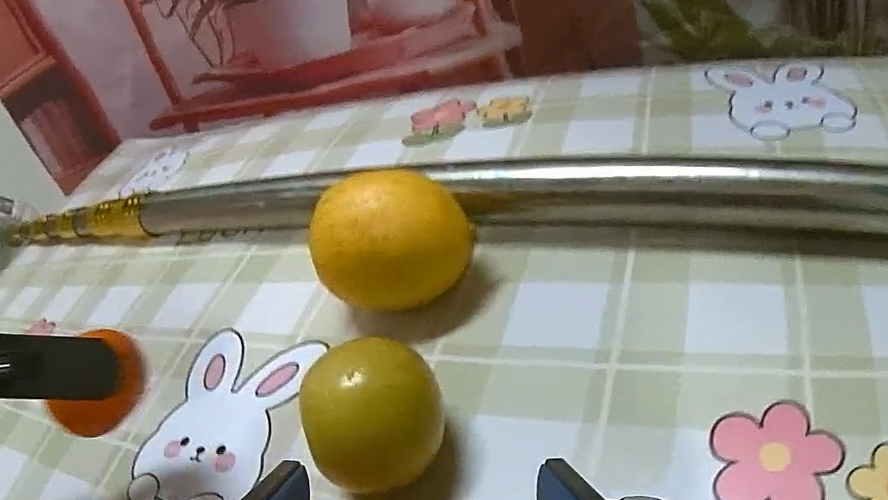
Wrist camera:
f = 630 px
[INFO] the greenish-yellow fruit width (real): 43 mm
[INFO] the steel pole vs the greenish-yellow fruit closest: The greenish-yellow fruit
